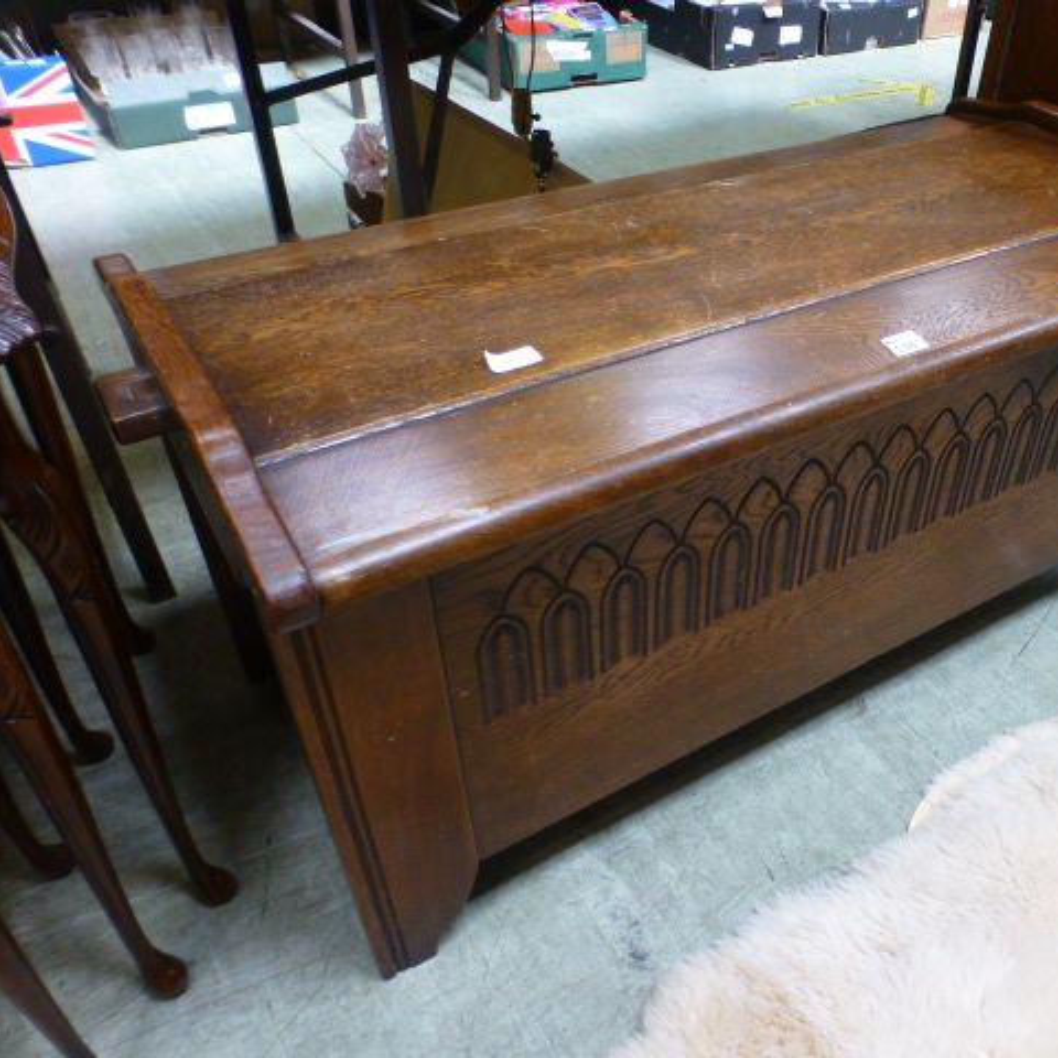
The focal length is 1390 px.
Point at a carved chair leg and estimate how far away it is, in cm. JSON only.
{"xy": [144, 746], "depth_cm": 113.8}
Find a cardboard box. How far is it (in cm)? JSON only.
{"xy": [166, 95], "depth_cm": 283.7}
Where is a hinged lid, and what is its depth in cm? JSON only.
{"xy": [646, 329], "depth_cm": 112.5}
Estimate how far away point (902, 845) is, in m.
1.33
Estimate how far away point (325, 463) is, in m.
0.97
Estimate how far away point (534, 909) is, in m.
1.28
